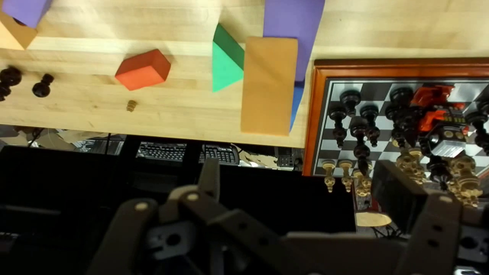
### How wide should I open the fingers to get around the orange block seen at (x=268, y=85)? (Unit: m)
I'd estimate 0.038 metres.

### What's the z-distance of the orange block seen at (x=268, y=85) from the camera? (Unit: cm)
Roughly 20.7 centimetres from the viewpoint.

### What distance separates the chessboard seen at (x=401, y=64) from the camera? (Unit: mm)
About 376 millimetres from the camera.

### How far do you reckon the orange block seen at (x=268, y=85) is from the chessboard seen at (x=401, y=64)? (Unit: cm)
Approximately 26.3 centimetres.

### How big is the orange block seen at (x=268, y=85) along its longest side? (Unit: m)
About 0.071 metres.

